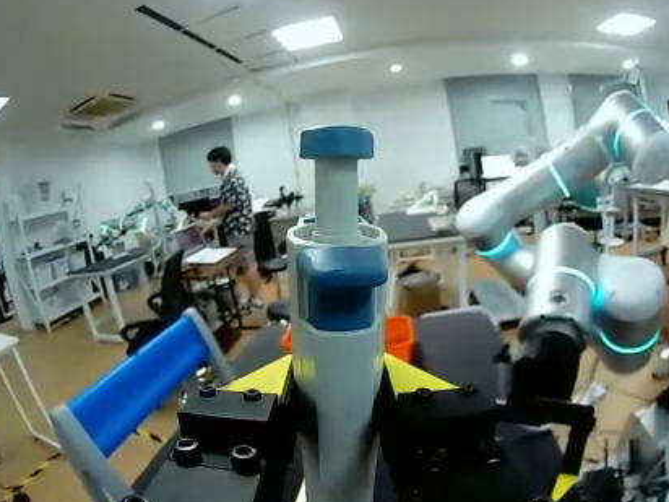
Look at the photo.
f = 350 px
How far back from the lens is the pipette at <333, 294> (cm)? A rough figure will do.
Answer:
7 centimetres or so.
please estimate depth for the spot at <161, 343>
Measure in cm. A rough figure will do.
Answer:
The depth is 41 centimetres.
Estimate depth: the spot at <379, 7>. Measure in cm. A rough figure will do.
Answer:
Close to 249 centimetres.
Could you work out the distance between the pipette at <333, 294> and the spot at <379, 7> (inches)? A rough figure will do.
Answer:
About 129 inches.
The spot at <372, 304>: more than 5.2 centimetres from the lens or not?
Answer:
Yes
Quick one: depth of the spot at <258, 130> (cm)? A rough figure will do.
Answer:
Estimated at 550 centimetres.
